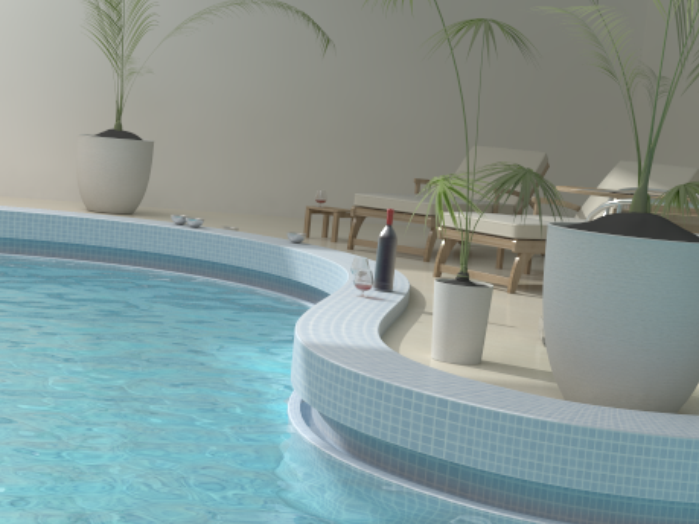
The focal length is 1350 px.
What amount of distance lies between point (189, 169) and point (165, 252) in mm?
2962

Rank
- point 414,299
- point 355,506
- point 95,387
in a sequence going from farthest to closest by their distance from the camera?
point 414,299, point 95,387, point 355,506

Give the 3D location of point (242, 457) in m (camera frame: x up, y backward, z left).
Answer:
(-0.69, -4.73, 0.37)

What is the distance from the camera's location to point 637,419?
14.2 ft

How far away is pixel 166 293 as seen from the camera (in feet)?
28.8

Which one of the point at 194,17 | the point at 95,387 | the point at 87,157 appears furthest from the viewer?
the point at 194,17

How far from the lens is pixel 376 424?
183 inches

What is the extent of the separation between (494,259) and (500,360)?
4839 millimetres

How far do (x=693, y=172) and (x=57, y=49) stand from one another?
19.6ft

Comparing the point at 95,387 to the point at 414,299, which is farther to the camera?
the point at 414,299

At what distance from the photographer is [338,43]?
12979 millimetres

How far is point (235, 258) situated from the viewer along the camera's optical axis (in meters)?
9.54

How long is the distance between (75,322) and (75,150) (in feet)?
17.8

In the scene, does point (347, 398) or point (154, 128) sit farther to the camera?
point (154, 128)

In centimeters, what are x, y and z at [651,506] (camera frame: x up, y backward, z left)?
(-77, -427, -95)

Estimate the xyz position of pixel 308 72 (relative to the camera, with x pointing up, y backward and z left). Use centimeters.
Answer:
(181, -1293, 39)

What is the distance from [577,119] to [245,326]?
700 cm

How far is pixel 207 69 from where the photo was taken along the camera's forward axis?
12.7 metres

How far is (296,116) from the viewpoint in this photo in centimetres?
1295

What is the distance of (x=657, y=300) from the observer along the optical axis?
4.57 metres

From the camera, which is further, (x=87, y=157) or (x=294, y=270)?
(x=87, y=157)

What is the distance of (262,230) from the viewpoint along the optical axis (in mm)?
11216

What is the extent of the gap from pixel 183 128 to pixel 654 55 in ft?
15.8
